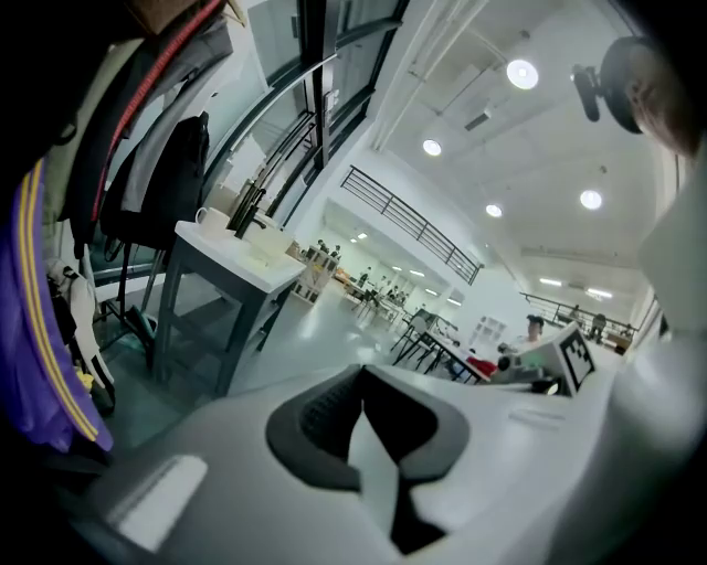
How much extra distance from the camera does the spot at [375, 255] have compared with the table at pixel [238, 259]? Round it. 17 feet
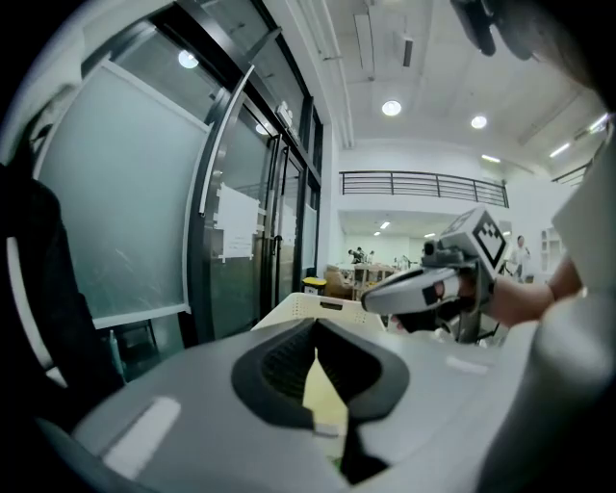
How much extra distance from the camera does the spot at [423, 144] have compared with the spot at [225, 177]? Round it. 9 feet
